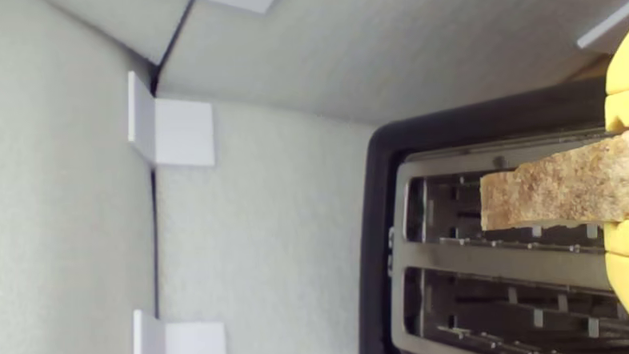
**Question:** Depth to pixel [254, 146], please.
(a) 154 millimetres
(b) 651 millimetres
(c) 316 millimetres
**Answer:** (b) 651 millimetres

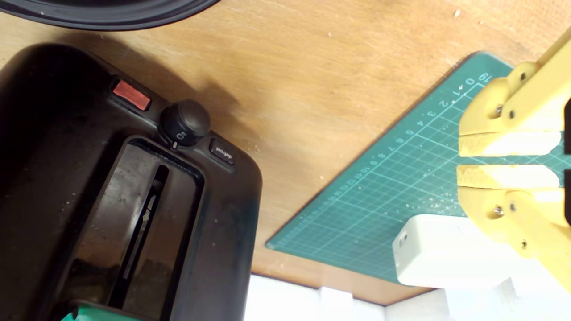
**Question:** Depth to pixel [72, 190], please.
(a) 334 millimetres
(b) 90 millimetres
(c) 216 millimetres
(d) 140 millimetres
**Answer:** (c) 216 millimetres

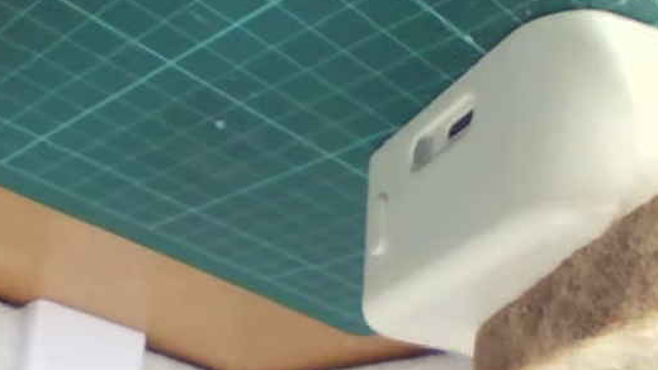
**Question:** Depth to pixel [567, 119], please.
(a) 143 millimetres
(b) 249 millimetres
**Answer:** (b) 249 millimetres

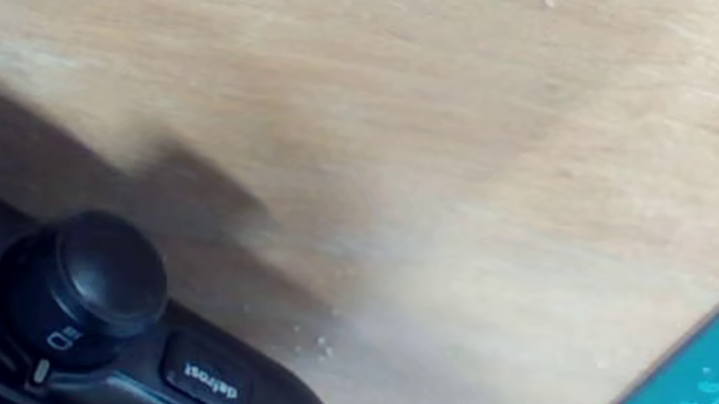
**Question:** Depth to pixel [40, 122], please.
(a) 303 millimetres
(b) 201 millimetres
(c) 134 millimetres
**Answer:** (a) 303 millimetres

